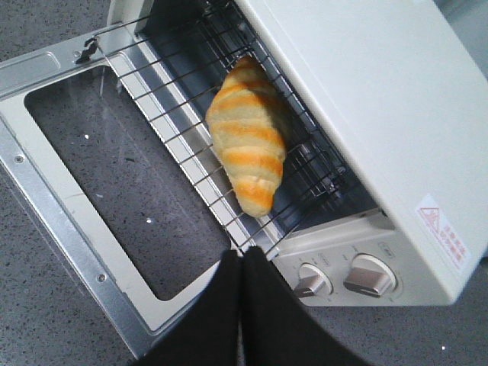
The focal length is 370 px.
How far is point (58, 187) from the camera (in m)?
0.314
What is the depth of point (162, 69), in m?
0.385
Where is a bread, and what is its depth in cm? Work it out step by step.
Pixel: (248, 114)
Edge pixels: (226, 77), (277, 187)
Span in the image = sqrt((277 - 226)^2 + (187 - 77)^2) = 121 px
Real span ≈ 10.8 cm
Depth = focal length * real span / span in the image = 370 * 10.8 / 121 = 33.0 cm
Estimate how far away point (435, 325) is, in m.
0.500
